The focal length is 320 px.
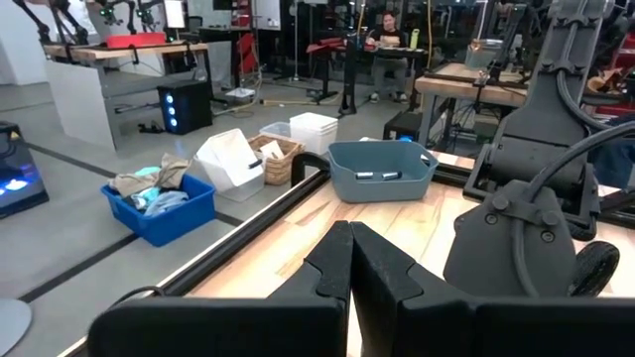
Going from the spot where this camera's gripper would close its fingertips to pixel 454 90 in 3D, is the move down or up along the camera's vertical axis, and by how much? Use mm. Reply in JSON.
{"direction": "up", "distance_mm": 521}

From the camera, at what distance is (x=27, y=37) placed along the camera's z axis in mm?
4276

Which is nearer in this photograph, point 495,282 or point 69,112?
point 495,282

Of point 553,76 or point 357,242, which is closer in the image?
point 357,242

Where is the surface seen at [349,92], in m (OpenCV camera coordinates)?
(0.345, -1.058, 3.832)

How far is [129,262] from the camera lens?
168.4cm

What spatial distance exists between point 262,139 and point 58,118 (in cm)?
298.7

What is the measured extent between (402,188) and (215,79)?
4.273m

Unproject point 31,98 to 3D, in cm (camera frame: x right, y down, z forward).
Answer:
(-383.2, -109.6, 421.0)

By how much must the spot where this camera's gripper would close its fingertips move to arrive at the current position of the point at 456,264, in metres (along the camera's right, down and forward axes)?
(0.071, 0.030, 0.081)

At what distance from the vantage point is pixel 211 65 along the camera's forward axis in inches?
166.11

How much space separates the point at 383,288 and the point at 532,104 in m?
0.288

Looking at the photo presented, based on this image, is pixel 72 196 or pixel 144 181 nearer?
pixel 144 181

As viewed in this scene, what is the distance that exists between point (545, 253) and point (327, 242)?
0.496 ft

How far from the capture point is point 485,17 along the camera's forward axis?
2.625 m

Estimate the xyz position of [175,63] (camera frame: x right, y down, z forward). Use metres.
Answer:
(-1.648, -1.331, 3.615)

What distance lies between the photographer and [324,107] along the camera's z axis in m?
4.082

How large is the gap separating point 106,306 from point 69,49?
8.115 ft

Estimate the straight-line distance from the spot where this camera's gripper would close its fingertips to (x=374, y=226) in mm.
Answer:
464

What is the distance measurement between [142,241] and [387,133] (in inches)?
66.91

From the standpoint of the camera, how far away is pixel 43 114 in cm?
393.8

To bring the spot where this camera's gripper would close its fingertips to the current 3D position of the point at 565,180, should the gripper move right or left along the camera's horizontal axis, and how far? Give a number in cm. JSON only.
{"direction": "right", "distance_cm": 16.7}

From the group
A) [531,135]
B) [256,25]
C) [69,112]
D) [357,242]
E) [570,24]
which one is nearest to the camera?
[357,242]

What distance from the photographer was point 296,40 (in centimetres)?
493.0

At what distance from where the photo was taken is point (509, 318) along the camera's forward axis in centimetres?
3.4

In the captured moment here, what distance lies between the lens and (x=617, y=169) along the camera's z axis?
1.890 metres

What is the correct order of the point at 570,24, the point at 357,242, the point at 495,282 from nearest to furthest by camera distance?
the point at 357,242, the point at 495,282, the point at 570,24
